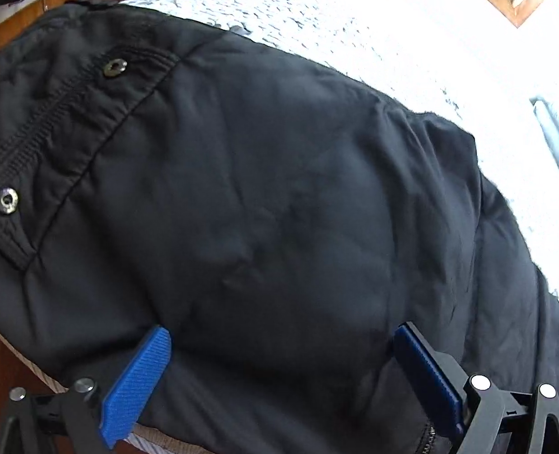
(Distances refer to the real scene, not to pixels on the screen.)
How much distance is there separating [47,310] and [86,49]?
0.630 feet

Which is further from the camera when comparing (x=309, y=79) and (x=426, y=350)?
(x=309, y=79)

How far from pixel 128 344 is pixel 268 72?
0.18 m

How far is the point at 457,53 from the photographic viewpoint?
68.9 cm

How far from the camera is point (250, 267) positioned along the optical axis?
13.0 centimetres

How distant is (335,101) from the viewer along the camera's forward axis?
0.596ft

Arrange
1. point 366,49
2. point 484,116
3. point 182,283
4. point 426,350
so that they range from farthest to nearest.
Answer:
point 484,116
point 366,49
point 182,283
point 426,350

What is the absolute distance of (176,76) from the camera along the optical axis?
0.508 feet

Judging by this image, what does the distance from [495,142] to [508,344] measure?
0.45 m

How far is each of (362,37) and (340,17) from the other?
7.2cm

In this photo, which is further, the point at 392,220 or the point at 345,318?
the point at 392,220

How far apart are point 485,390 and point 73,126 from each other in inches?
8.59

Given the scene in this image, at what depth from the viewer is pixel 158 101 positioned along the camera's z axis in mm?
146

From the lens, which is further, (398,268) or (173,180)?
(398,268)

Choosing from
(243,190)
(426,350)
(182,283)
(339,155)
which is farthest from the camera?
(339,155)

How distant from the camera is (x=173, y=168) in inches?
5.28

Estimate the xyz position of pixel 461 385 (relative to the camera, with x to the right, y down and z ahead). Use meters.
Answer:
(0.058, 0.049, 0.064)

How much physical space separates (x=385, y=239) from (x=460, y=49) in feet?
3.65

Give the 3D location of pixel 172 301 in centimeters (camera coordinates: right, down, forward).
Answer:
(-4.8, 3.3, 11.5)

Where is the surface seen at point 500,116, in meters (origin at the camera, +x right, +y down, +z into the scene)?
(0.632, -0.334, 0.568)

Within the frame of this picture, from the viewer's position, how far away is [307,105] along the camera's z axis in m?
0.17

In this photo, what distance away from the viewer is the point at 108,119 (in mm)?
130

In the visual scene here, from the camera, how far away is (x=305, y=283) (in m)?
0.13
